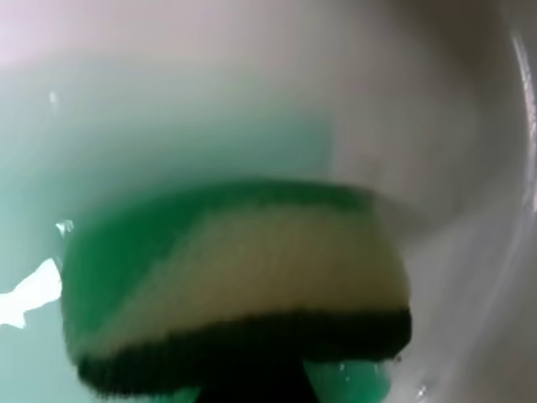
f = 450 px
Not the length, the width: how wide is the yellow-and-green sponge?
3.0 centimeters.

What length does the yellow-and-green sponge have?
6.2 centimeters.

